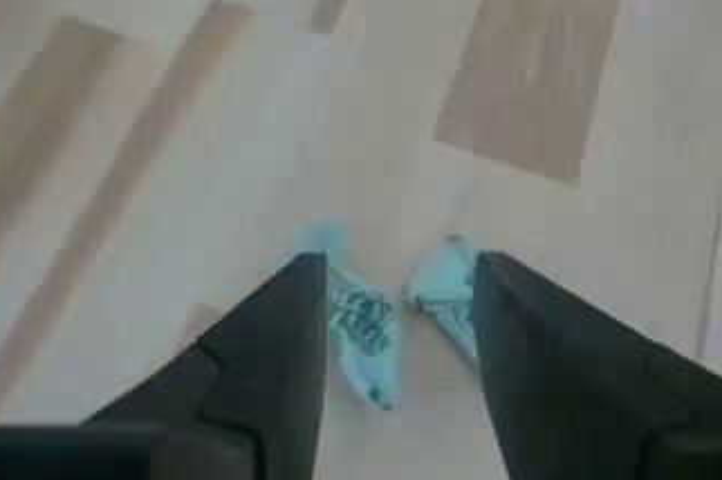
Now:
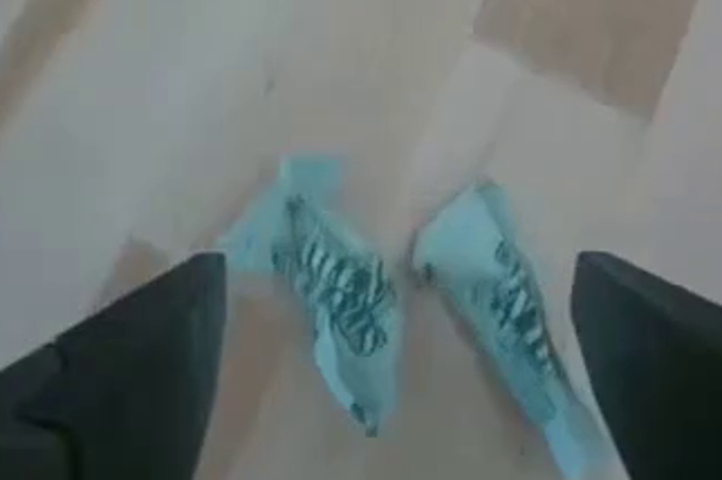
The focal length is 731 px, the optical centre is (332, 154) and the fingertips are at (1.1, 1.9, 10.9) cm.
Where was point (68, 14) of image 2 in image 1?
[146, 157]
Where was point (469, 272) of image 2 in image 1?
[448, 297]
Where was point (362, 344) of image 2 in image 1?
[372, 347]
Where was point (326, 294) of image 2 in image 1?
[343, 317]
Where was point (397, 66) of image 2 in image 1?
[381, 163]
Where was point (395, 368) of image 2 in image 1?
[399, 363]
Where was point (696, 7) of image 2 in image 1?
[597, 102]
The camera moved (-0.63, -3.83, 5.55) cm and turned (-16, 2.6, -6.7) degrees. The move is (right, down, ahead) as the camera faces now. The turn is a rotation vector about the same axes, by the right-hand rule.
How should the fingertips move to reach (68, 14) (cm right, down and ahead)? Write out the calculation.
Match in image 1: (146, 157)
Lens distortion: small
Without the rotation = (146, 157) rotated by (16, -2.6, 6.7) degrees = (115, -79)
Disparity in y = -79 - 14 = -93 px
Pixels from centre = -79 - 154 = -233 px
Depth = (focal length * move down - pixels from centre * move ahead) / disparity = (731 * (-3.83) - (-233) * 5.55) / (-93) = (-2799.73 - (-1293.15)) / (-93) = -1506.58 / (-93) = 16.2 cm
Right of the camera = (x - centre x) * depth / focal length = (68 - 332) * 16.2 / 731 = -5.9 cm
Down from the camera = (y - centre y) * depth / focal length = (14 - 154) * 16.2 / 731 = -3.1 cm
From the fingertips = (right, down, depth) - fingertips = (-5.9, -3.1, 16.2) - (1.1, 1.9, 10.9) = (-7.0, -5.0, 5.3) cm
If I closed now, would that point be between the fingertips? no
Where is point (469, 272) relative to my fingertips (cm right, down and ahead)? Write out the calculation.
Match in image 1: (448, 297)
Lens distortion: small
Without the rotation = (448, 297) rotated by (16, -2.6, 6.7) degrees = (407, 101)
Disparity in y = 101 - 272 = -171 px
Pixels from centre = 101 - 154 = -53 px
Depth = (focal length * move down - pixels from centre * move ahead) / disparity = (731 * (-3.83) - (-53) * 5.55) / (-171) = (-2799.73 - (-294.15)) / (-171) = -2505.58 / (-171) = 14.7 cm
Right of the camera = (x - centre x) * depth / focal length = (469 - 332) * 14.7 / 731 = 2.8 cm
Down from the camera = (y - centre y) * depth / focal length = (272 - 154) * 14.7 / 731 = 2.4 cm
From the fingertips = (right, down, depth) - fingertips = (2.8, 2.4, 14.7) - (1.1, 1.9, 10.9) = (1.7, 0.5, 3.8) cm
If I closed now, would that point be between the fingertips? no
